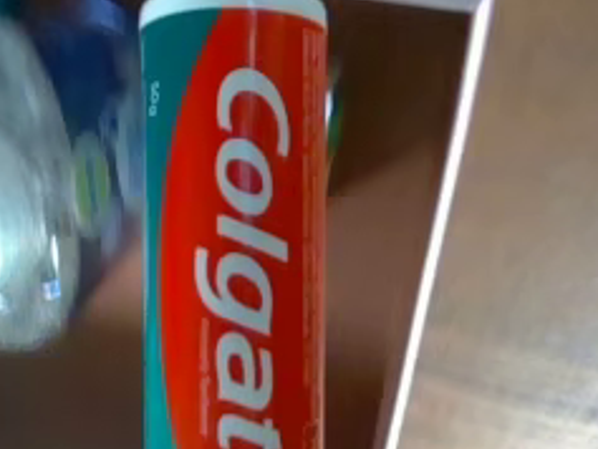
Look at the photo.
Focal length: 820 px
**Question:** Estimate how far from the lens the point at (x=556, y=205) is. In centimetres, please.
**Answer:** 26.9 centimetres.

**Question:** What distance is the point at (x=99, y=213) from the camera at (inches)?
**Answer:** 8.0 inches.

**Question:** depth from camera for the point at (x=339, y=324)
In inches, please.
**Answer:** 11.5 inches.

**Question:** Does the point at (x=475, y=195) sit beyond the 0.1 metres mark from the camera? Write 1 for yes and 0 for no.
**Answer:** 1

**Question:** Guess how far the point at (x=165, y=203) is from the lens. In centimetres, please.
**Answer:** 8.1 centimetres.

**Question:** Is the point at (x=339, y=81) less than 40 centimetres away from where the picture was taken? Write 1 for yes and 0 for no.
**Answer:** 1

